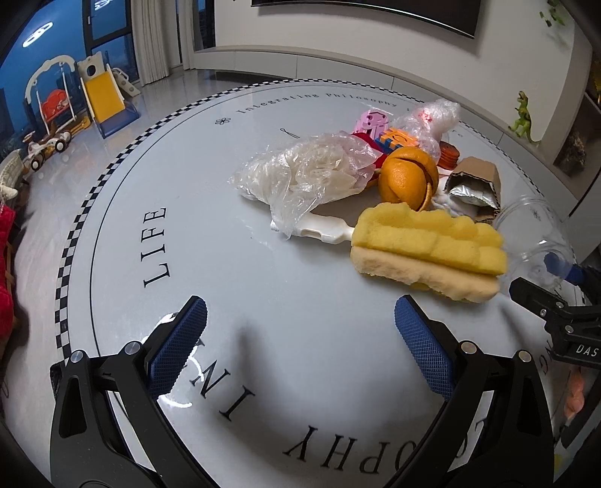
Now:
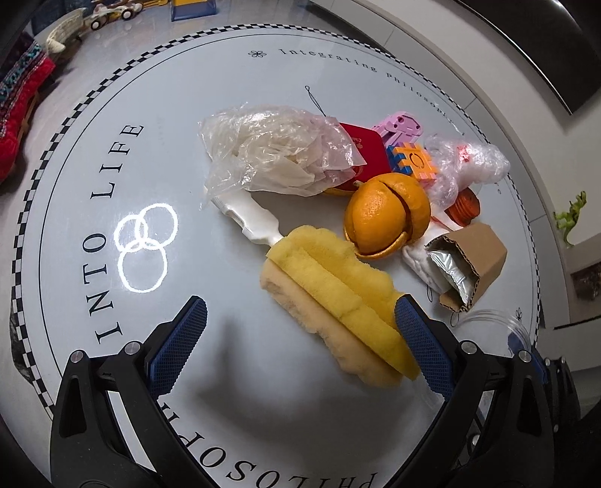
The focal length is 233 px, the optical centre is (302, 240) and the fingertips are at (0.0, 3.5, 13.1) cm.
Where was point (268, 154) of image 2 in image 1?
[321, 173]
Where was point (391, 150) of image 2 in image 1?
[378, 141]
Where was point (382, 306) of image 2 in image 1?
[453, 230]
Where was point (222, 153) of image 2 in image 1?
[280, 189]
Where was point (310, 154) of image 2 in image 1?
[344, 163]
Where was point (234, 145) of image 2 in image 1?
[290, 177]
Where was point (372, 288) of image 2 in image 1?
[438, 222]
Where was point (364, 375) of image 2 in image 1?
[471, 292]
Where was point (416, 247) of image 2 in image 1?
[438, 194]
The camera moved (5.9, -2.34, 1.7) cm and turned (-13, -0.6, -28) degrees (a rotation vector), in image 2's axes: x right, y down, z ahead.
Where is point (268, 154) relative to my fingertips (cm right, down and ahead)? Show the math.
Match in image 1: (321, 173)
Lens distortion: small
Corrected for the turn = (321, 173) rotated by (13, 0.6, 28) degrees = (371, 133)
Disparity in x = 371 - 268 = 103 px
Pixels from centre = 371 - 302 = 69 px
Depth = (focal length * move right - pixels from centre * move ahead) / disparity = (233 * 5.9 - 69 * 1.7) / 103 = (1374.7 - 117.3) / 103 = 1257.4 / 103 = 12.2 cm
Right of the camera ~ -1.9 cm
Down from the camera ~ -4.7 cm
Offset = (right, down, depth) - fingertips = (-1.9, -4.7, 12.2) - (0.0, 3.5, 13.1) = (-1.9, -8.2, -0.9) cm
Would the fingertips close on that exact spot? no
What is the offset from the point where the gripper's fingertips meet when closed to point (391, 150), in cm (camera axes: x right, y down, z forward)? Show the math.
Match in image 1: (378, 141)
Lens distortion: too large to triangulate
Depth ~ 18.5 cm
Right of the camera ~ 7.9 cm
Down from the camera ~ -8.0 cm
Offset = (right, down, depth) - fingertips = (7.9, -8.0, 18.5) - (0.0, 3.5, 13.1) = (7.9, -11.5, 5.4) cm
Would the fingertips close on that exact spot? no
